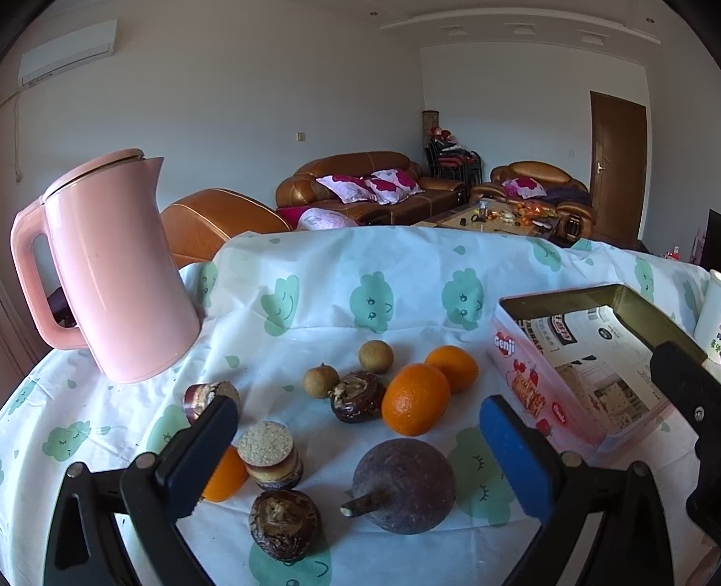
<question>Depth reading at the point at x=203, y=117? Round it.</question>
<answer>Approx. 1.8 m</answer>
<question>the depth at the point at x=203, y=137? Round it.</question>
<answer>Approx. 1.8 m</answer>
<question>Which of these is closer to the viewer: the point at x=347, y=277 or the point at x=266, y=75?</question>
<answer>The point at x=347, y=277</answer>
